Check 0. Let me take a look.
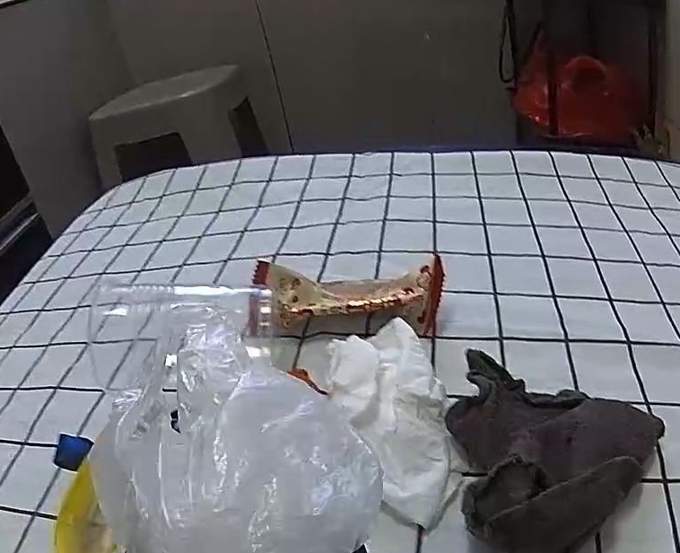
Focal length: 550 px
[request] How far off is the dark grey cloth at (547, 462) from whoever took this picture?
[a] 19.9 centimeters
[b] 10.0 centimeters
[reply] a
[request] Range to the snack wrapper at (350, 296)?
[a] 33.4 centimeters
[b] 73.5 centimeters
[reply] a
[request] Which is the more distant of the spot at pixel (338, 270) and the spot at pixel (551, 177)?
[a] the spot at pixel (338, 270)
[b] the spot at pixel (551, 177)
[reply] b
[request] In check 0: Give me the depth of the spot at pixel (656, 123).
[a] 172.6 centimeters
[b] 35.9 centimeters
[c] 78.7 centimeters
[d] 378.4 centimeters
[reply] c
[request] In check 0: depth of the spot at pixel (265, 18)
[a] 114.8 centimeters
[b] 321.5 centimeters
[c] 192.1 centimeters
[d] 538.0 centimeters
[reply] a
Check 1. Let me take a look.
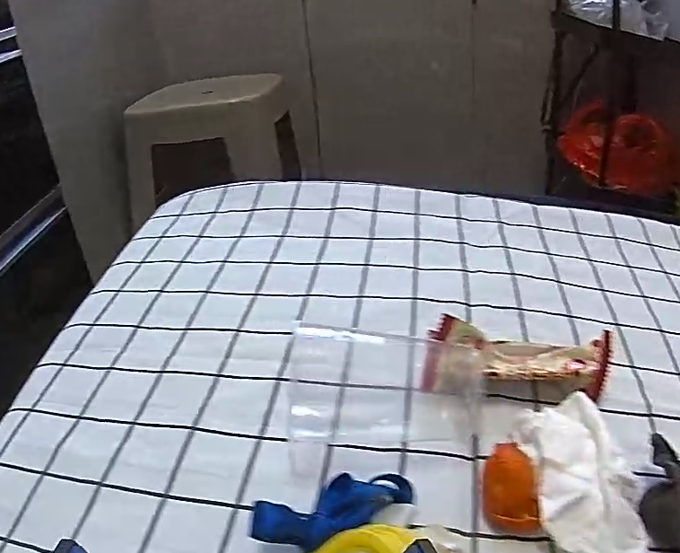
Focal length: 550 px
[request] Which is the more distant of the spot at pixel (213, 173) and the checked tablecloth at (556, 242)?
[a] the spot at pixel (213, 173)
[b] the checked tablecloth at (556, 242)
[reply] a
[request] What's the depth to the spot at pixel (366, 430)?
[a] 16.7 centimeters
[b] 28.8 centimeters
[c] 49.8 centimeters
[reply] b
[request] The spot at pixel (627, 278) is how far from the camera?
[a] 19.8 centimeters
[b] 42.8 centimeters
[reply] b
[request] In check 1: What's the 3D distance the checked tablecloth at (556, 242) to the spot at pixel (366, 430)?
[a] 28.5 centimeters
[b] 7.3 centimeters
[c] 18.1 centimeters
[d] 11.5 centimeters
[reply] a
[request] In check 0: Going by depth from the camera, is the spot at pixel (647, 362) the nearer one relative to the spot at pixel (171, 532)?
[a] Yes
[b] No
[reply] b
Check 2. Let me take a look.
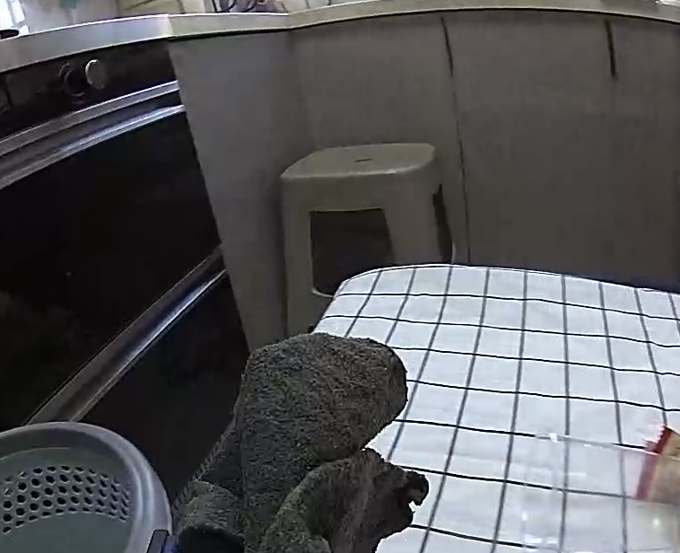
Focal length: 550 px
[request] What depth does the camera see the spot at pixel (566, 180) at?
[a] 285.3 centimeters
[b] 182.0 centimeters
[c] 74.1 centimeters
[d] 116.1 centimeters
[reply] d
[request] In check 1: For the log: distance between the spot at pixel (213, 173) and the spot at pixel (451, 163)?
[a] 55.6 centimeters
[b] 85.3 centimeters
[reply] a
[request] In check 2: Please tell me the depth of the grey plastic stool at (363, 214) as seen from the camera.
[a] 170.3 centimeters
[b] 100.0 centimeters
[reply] b
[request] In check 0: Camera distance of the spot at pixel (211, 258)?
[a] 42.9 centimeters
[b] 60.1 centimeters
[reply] a
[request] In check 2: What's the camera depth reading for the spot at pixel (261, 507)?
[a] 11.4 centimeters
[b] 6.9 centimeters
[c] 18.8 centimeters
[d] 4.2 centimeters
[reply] a
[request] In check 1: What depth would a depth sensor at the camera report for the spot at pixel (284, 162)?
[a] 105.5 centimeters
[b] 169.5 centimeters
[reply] a
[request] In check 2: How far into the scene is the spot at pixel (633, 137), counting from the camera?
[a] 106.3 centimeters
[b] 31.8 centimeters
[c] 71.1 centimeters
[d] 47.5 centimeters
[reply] a
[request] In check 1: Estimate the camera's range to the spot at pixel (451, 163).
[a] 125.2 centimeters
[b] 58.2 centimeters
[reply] a
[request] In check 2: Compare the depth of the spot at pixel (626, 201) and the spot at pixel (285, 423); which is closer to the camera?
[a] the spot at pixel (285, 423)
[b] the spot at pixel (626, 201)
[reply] a
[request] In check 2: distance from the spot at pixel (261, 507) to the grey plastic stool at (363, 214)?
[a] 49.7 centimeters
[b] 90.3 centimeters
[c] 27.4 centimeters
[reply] b
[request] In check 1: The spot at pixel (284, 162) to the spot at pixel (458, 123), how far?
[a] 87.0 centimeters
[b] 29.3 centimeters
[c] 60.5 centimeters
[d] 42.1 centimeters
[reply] d
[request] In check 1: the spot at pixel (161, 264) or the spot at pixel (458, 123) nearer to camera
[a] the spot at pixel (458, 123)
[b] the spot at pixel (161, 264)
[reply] b
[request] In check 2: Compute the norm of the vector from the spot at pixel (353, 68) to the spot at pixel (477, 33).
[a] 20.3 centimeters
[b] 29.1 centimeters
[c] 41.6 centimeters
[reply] b
